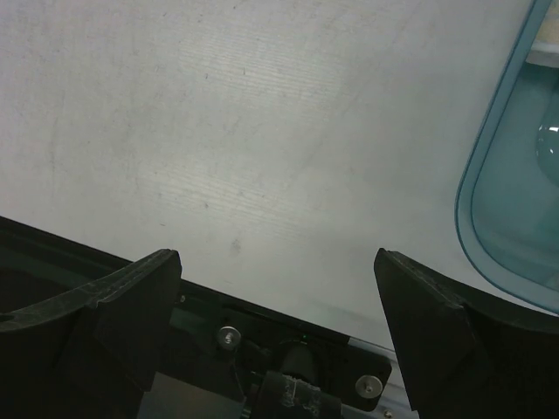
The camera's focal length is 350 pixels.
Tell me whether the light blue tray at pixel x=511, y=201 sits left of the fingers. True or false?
false
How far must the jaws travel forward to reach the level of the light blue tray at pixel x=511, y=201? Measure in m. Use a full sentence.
The forward distance from the fingertips along the gripper's axis to the light blue tray at pixel x=511, y=201 is 0.130 metres.
